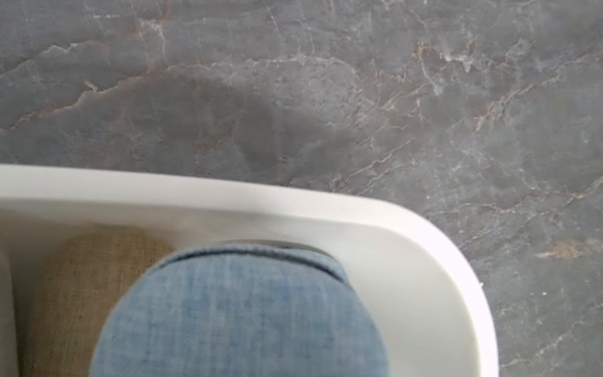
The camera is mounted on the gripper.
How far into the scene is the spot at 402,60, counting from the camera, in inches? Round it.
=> I'd estimate 9 in.
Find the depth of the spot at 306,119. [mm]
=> Approximately 197 mm.
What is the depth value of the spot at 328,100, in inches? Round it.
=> That's 8 in.
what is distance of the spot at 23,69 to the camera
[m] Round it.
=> Close to 0.15 m.
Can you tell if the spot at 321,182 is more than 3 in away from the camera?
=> Yes.
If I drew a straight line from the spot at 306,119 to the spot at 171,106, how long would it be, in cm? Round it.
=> Looks like 7 cm.
